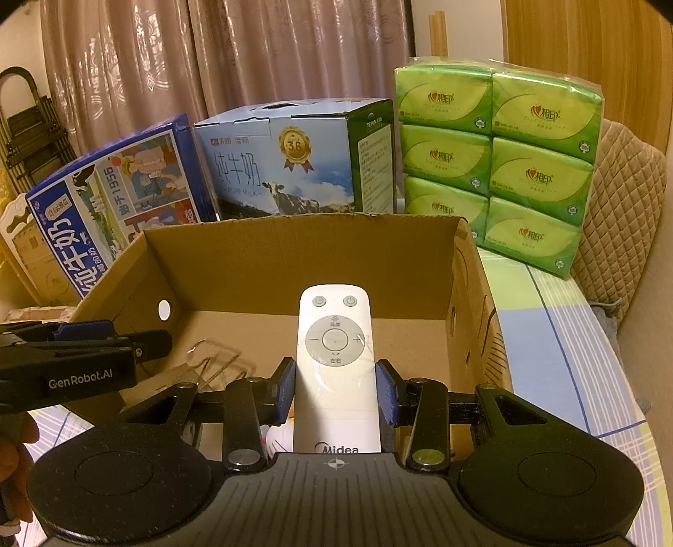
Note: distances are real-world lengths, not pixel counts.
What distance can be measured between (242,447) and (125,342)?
121 millimetres

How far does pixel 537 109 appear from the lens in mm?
249

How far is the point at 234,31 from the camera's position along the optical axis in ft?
2.904

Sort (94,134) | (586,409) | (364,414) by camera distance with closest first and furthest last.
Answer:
(364,414) < (586,409) < (94,134)

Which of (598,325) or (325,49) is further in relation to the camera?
(325,49)

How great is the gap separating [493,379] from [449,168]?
31.6 centimetres

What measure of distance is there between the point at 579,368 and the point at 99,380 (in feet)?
1.301

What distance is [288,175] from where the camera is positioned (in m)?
0.367

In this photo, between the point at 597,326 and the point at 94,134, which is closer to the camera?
the point at 597,326

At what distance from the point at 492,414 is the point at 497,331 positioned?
9.8cm

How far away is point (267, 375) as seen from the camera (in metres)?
0.304

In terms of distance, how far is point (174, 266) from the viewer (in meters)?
0.330

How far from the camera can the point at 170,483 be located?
44mm

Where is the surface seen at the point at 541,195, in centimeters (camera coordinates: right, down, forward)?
(24.6, -11.6, 30.7)

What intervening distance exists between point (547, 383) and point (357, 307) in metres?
0.233

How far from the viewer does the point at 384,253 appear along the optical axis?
0.279 m

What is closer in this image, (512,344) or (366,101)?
(512,344)

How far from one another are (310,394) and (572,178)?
0.354 metres

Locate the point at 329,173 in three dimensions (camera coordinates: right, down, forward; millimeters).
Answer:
(-9, -132, 335)

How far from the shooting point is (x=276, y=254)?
0.299 meters

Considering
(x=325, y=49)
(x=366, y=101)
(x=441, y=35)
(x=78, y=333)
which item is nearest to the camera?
(x=78, y=333)

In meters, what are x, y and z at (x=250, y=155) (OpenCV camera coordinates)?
(-0.114, -0.179, 0.375)

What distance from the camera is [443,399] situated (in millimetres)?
83
